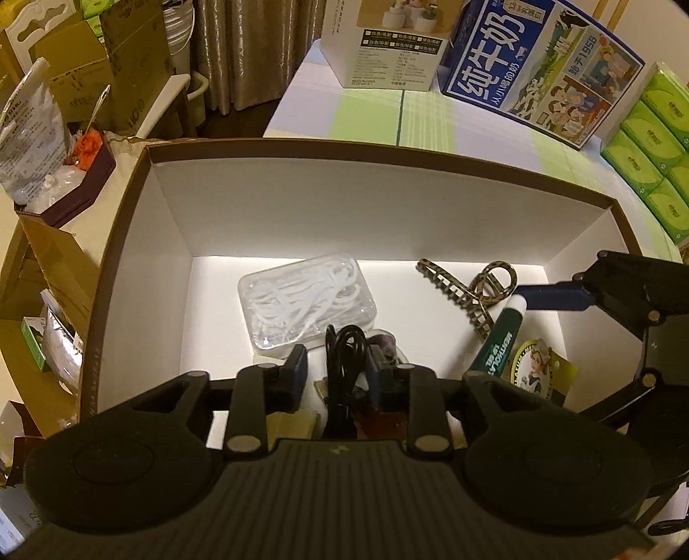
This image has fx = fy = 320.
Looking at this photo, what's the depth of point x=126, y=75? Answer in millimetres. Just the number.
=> 605
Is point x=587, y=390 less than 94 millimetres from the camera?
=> No.
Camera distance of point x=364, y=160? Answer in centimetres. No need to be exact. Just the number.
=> 16
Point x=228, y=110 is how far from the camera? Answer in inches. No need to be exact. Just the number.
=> 54
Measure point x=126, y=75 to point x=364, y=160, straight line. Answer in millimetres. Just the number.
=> 882
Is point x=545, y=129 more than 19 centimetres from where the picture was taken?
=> Yes.
